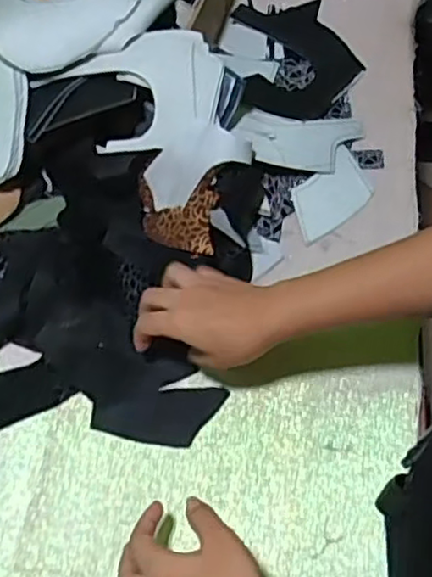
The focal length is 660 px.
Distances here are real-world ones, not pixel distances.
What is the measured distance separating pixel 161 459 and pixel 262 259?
0.206m

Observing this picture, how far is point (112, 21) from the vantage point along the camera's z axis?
0.631 metres

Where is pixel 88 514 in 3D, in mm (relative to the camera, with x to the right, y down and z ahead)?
(-100, 181, 591)

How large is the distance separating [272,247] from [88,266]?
0.178m

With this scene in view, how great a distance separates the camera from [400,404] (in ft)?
1.921

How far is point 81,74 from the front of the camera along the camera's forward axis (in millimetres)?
626

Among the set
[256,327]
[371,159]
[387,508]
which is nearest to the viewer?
[387,508]

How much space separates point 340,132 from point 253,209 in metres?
0.135

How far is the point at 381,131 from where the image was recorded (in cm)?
70.9

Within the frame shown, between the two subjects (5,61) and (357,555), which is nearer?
(357,555)

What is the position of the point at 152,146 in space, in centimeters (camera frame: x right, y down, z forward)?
(-5.9, -13.6, 62.4)

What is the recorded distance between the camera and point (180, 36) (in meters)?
0.639

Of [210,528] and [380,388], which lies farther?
[380,388]

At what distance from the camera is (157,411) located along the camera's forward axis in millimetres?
614

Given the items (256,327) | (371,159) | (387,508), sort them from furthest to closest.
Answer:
(371,159) > (256,327) > (387,508)

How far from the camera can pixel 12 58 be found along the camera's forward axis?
0.610 metres

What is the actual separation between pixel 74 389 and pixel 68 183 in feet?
0.661

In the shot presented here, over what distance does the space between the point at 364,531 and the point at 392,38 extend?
556 mm

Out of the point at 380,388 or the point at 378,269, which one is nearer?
the point at 378,269

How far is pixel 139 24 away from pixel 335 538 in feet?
1.637

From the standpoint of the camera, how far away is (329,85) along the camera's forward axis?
743mm

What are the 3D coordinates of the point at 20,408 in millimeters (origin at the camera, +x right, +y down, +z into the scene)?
(-167, 101, 627)

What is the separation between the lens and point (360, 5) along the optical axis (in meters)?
0.781
